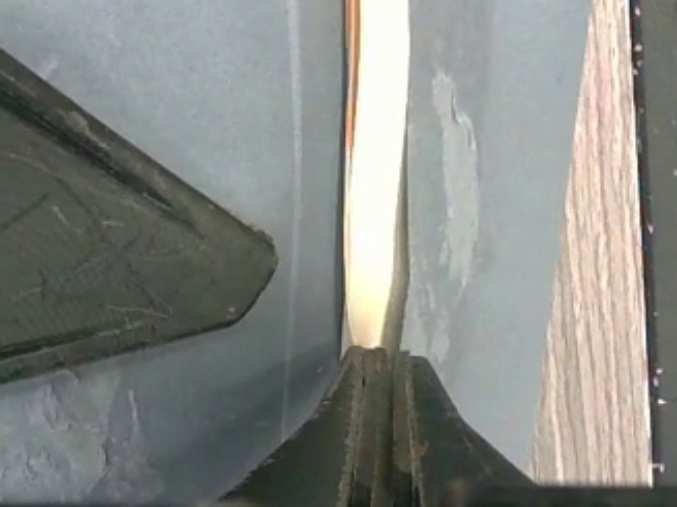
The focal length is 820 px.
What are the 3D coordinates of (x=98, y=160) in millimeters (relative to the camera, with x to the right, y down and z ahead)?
(-29, -11, 100)

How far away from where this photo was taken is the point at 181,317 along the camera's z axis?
0.109 meters

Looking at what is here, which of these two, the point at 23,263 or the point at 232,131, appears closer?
the point at 23,263

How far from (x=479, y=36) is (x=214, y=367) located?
12.7cm

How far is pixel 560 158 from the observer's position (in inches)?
9.08

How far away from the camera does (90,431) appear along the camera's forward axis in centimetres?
26.8

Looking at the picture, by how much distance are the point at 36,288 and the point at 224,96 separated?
0.473 ft

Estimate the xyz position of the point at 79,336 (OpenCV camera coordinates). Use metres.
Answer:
(-0.032, 0.010, 0.103)

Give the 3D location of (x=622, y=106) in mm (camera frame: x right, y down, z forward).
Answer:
(81, -42, 227)

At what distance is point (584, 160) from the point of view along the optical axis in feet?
0.760

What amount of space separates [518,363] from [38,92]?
183 millimetres

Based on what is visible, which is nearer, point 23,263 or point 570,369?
point 23,263

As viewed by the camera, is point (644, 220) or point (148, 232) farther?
point (644, 220)

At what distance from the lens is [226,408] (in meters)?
0.261

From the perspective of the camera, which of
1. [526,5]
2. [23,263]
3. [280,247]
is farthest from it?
[280,247]

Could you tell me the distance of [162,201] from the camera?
10.5 centimetres

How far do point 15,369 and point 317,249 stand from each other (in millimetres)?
146

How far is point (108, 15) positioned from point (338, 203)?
0.083m

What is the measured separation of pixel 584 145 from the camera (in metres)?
0.231

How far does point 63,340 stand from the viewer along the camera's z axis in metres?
0.102

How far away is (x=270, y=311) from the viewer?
24.8cm

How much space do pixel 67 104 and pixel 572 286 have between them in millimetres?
179

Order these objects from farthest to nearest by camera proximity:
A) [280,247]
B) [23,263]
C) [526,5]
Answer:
[280,247]
[526,5]
[23,263]
